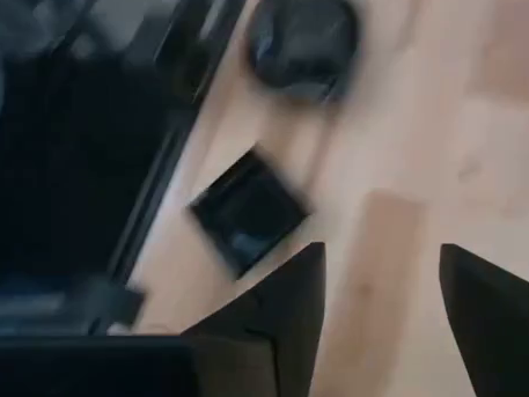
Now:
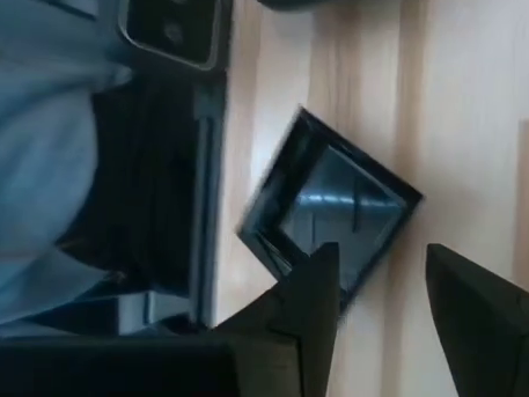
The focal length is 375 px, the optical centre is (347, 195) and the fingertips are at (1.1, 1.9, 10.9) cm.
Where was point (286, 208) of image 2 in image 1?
[223, 203]
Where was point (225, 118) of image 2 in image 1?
[189, 134]
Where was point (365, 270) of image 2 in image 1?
[264, 251]
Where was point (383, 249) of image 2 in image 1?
[278, 240]
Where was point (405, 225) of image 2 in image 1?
[295, 228]
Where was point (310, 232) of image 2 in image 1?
[236, 220]
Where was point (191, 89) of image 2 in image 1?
[167, 108]
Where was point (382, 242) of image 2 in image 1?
[279, 235]
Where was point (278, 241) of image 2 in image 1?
[214, 222]
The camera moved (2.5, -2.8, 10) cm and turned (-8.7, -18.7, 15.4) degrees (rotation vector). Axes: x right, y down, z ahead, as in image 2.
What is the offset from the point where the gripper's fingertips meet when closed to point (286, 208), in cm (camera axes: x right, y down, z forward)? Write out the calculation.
Same point in image 1: (223, 203)
Lens distortion: small
With the camera's turn undone = (223, 203) rotated by (8.7, 18.7, -15.4) degrees = (347, 162)
Disparity in x = 347 − 286 = 61 px
Pixels from centre = 347 − 347 = 0 px
Depth = (focal length × move right − pixels from centre × move ahead) / disparity = (375 × 2.5 − 0 × 10) / 61 = (937.5 − 0) / 61 = 937.5 / 61 = 15.4 cm
Right of the camera = (x − centre x) × depth / focal length = (286 − 347) × 15.4 / 375 = -2.5 cm
Down from the camera = (y − centre y) × depth / focal length = (208 − 195) × 15.4 / 375 = 0.5 cm
Offset = (right, down, depth) − fingertips = (-2.5, 0.5, 15.4) − (1.1, 1.9, 10.9) = (-3.6, -1.4, 4.5) cm
Between the fingers? no
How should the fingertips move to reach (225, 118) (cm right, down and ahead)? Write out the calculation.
Same point in image 1: (189, 134)
Lens distortion: small
With the camera's turn undone = (189, 134) rotated by (8.7, 18.7, -15.4) degrees = (299, 108)
Disparity in x = 299 − 225 = 74 px
Pixels from centre = 299 − 347 = -48 px
Depth = (focal length × move right − pixels from centre × move ahead) / disparity = (375 × 2.5 − (-48) × 10) / 74 = (937.5 − (-480)) / 74 = 1417.5 / 74 = 19.2 cm
Right of the camera = (x − centre x) × depth / focal length = (225 − 347) × 19.2 / 375 = -6.2 cm
Down from the camera = (y − centre y) × depth / focal length = (118 − 195) × 19.2 / 375 = -3.9 cm
Offset = (right, down, depth) − fingertips = (-6.2, -3.9, 19.2) − (1.1, 1.9, 10.9) = (-7.3, -5.8, 8.3) cm
Between the fingers? no
